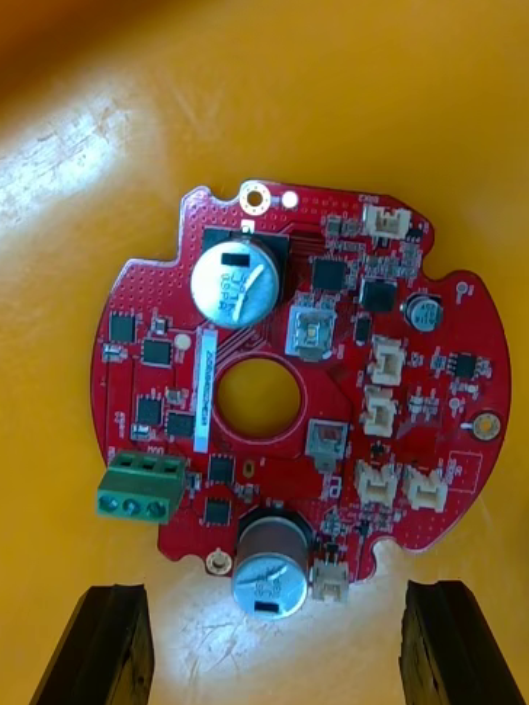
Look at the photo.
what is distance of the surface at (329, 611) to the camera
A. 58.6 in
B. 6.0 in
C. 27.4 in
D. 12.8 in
B
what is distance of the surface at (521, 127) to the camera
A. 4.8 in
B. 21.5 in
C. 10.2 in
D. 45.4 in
A
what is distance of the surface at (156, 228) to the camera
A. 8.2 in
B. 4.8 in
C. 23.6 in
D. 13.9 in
B
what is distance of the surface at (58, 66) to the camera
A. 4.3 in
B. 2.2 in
A
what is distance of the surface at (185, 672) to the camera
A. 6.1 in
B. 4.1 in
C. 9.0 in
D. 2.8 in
A
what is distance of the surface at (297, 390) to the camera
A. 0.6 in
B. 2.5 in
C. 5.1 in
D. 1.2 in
C
